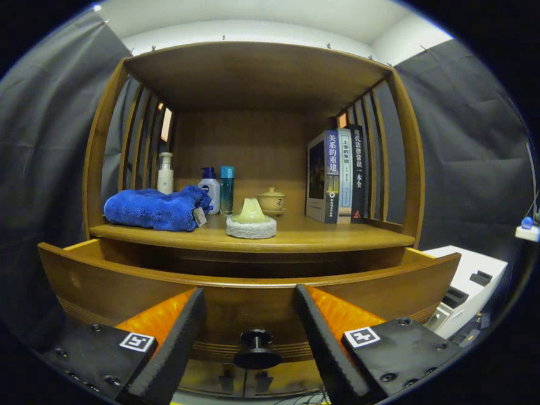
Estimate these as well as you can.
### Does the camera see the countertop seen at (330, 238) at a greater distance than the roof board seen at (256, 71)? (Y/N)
N.

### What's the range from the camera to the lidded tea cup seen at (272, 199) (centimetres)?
51.8 cm.

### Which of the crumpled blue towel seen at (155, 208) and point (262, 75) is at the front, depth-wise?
The crumpled blue towel seen at (155, 208).

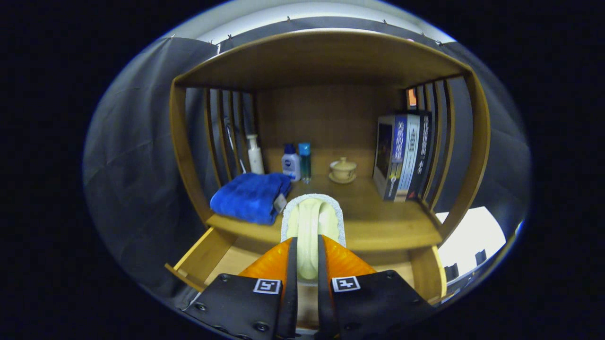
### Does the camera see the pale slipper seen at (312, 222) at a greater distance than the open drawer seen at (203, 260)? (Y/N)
N.

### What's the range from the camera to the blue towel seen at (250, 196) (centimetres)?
32.7 cm.

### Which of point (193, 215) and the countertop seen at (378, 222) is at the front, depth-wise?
The countertop seen at (378, 222).

